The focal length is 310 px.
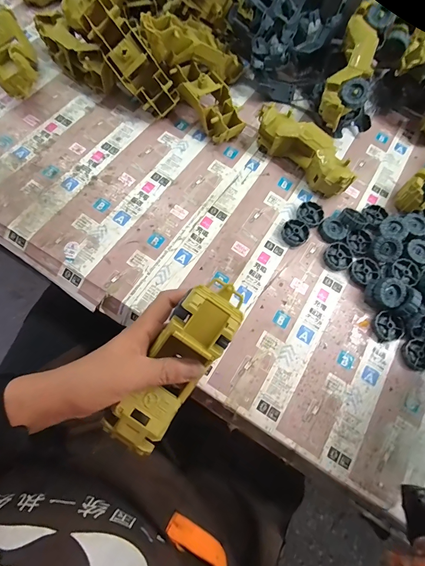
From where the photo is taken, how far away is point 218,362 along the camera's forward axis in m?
0.383

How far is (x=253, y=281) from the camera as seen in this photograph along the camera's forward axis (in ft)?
1.382

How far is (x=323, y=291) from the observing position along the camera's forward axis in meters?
0.428

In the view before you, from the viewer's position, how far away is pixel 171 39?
446 mm

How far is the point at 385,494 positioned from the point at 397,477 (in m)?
0.024

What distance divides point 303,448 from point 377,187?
0.402 metres

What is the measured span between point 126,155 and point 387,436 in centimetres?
51.9

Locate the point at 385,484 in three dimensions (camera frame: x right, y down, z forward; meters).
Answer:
(0.196, 0.229, 0.356)

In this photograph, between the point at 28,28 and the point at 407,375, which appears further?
the point at 28,28

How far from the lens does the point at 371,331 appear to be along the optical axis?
0.415 metres

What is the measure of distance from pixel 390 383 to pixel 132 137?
51.1cm

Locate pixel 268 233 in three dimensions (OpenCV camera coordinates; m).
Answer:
(0.081, -0.072, 0.448)

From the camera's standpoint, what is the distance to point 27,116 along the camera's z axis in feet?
1.607

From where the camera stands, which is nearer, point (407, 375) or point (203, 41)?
point (407, 375)

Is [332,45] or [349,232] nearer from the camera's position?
[349,232]

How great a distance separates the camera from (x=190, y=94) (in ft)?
1.537

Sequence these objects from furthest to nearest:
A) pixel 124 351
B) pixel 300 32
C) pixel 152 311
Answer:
1. pixel 300 32
2. pixel 152 311
3. pixel 124 351

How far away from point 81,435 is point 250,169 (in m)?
0.432

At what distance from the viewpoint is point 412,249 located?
436mm

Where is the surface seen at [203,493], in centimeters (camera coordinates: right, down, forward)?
(-1.2, 28.4, 42.5)

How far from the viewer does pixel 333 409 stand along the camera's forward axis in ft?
1.244

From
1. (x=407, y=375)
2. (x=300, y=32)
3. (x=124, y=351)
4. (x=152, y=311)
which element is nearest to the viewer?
(x=124, y=351)

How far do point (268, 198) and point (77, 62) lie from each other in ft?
1.227
